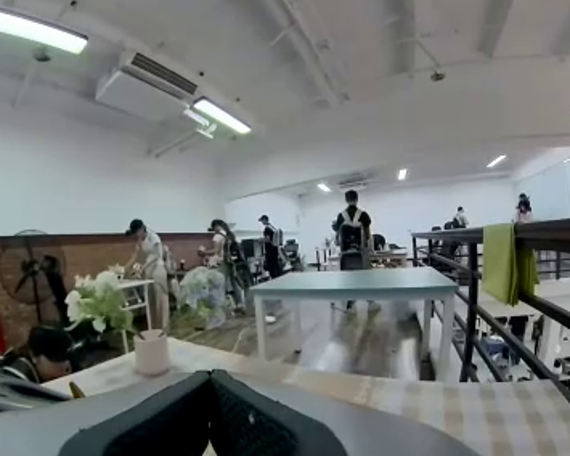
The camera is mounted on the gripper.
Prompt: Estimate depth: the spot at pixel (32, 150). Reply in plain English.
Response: From the viewpoint of this photo, the spot at pixel (32, 150) is 160.4 cm away.

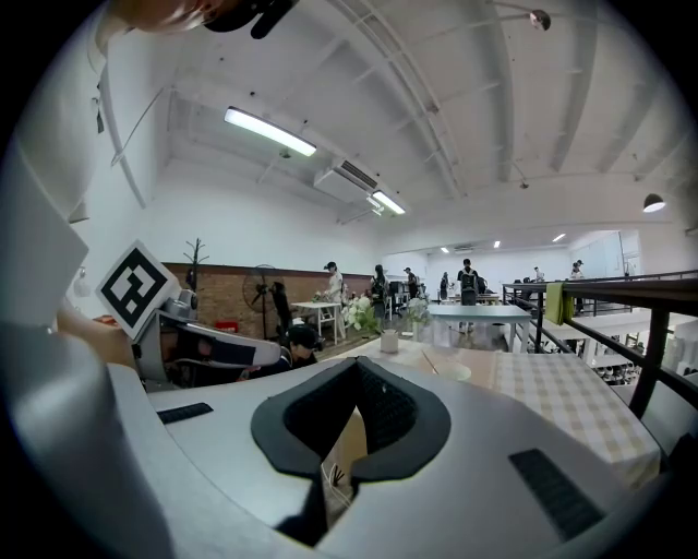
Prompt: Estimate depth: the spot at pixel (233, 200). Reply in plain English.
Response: From the viewpoint of this photo, the spot at pixel (233, 200) is 203.6 cm away.

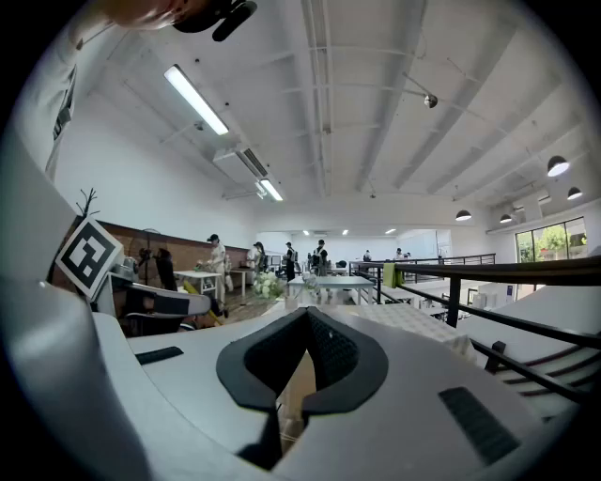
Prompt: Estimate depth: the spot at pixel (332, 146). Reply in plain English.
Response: From the viewpoint of this photo, the spot at pixel (332, 146) is 243.4 cm away.

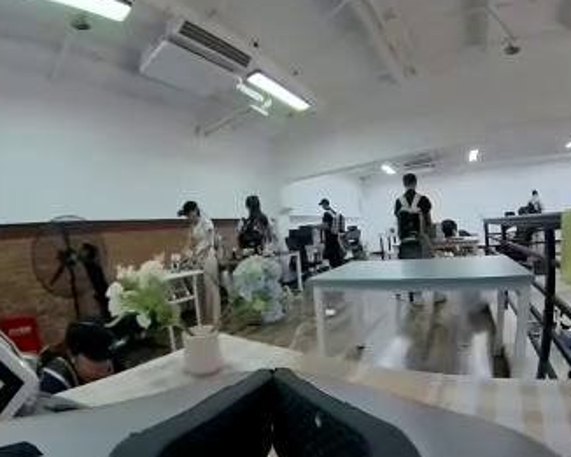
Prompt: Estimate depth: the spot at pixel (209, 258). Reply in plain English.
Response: From the viewpoint of this photo, the spot at pixel (209, 258) is 257.2 cm away.

